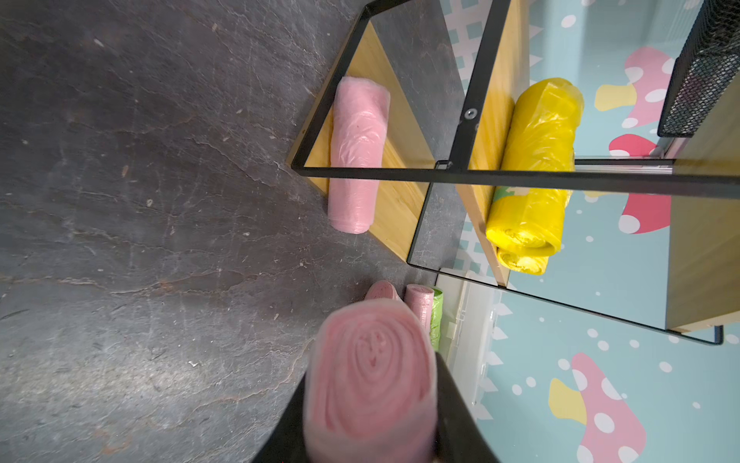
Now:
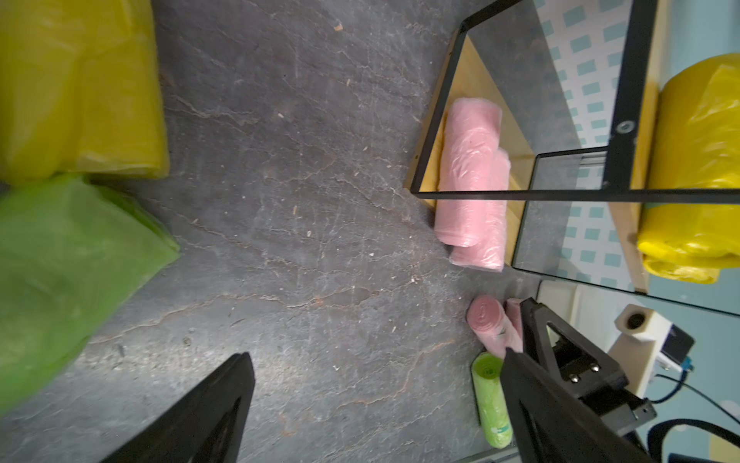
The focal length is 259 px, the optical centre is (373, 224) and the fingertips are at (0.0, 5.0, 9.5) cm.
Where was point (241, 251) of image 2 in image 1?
[20, 217]
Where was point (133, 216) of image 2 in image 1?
out of view
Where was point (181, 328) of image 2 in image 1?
out of view
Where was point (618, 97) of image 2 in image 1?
[469, 89]
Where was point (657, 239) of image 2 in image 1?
[498, 228]
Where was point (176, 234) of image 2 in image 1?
out of view
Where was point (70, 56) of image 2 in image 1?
out of view
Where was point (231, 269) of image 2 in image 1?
[3, 242]
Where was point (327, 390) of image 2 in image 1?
[178, 390]
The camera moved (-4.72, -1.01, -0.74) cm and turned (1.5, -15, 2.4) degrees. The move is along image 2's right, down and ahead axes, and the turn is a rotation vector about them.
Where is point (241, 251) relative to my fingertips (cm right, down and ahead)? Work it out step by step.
In image 1: (20, 217)
Lens distortion: small
With the camera's turn undone = (20, 217) rotated by (-1.5, 15, -2.4) degrees = (165, 235)
Parallax in x = 165 - 241 = -76 px
Pixels from centre = 165 - 373 = -208 px
Depth = (focal length * move right - pixels from centre * move ahead) / parallax = (259 * (-4.72) - (-208) * (-0.74)) / (-76) = (-1222.48 - 153.92) / (-76) = -1376.4 / (-76) = 18.1 cm
Right of the camera ~ -9.3 cm
Down from the camera ~ 1.7 cm
Offset = (right, down, depth) - fingertips = (-9.3, 1.7, 18.1) - (0.0, 5.0, 9.5) = (-9.3, -3.3, 8.6) cm
If I closed now, would that point be between the fingertips? no
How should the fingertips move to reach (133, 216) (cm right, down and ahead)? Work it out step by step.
In image 1: out of view, so can't triangulate
Estimated depth ~ 11.6 cm
Right of the camera = (x - centre x) * depth / focal length = (133 - 373) * 11.6 / 259 = -10.7 cm
Down from the camera = (y - centre y) * depth / focal length = (216 - 224) * 11.6 / 259 = -0.4 cm
Offset = (right, down, depth) - fingertips = (-10.7, -0.4, 11.6) - (0.0, 5.0, 9.5) = (-10.7, -5.4, 2.1) cm
If I closed now, would that point be between the fingertips? no
